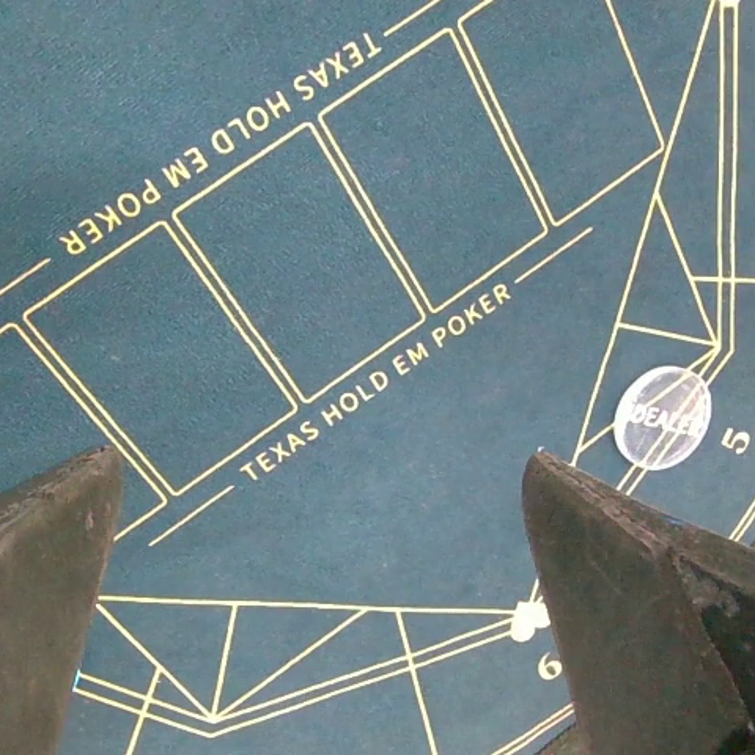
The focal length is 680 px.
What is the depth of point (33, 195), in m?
0.226
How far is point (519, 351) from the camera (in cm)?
29.2
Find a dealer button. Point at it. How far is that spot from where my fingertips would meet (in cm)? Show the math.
Where the fingertips would meet: at (318, 465), depth ≈ 14.9 cm
Dealer button: at (662, 419), depth ≈ 31.7 cm
Forward = object depth - fingertip depth = 31.7 - 14.9 = 16.8 cm
Right of the fingertips ≈ 15.9 cm
Down from the fingertips ≈ -0.1 cm
Straight-line distance = √(forward² + right² + down²) = √(16.8² + 15.9² + (-0.1)²) = 23.1 cm
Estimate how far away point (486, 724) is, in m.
0.346
